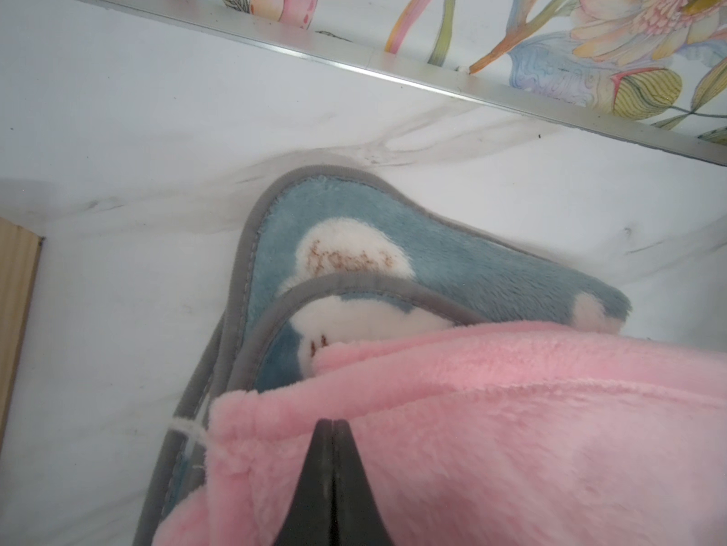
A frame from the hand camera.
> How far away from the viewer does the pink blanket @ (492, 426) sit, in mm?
111 millimeters
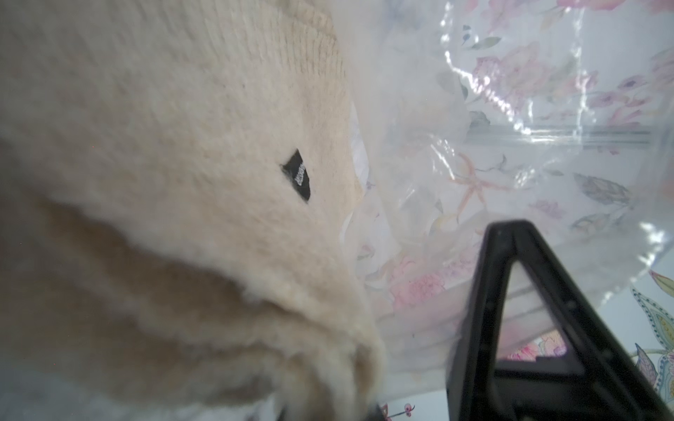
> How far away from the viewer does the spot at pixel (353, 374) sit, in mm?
68 millimeters
